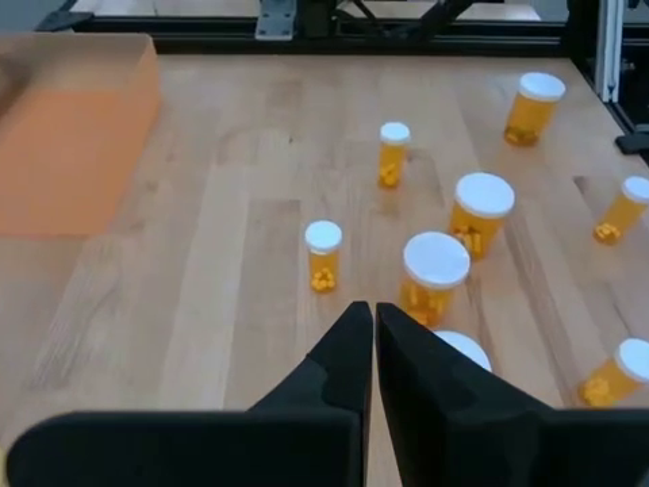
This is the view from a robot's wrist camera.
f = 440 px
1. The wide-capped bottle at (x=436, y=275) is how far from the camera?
28.6 cm
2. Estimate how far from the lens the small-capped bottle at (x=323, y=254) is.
31.5 cm
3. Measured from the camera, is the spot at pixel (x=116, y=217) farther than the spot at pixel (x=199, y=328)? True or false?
true
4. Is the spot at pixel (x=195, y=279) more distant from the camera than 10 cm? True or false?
true
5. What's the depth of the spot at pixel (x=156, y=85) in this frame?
51.1 cm
